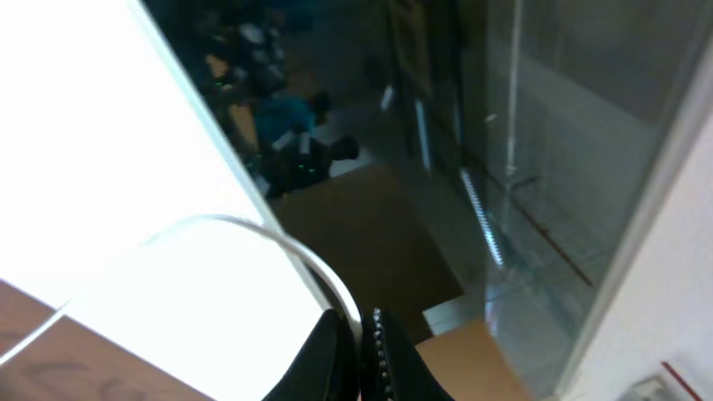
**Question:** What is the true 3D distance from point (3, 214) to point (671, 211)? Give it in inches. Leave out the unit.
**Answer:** 57.0

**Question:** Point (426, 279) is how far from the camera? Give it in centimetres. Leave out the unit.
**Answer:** 121.6

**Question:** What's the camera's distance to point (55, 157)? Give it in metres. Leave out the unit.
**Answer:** 0.443

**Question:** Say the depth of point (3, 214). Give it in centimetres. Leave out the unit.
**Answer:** 47.0

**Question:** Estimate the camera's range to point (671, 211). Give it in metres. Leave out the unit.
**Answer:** 1.008

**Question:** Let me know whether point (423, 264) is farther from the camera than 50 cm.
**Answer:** yes

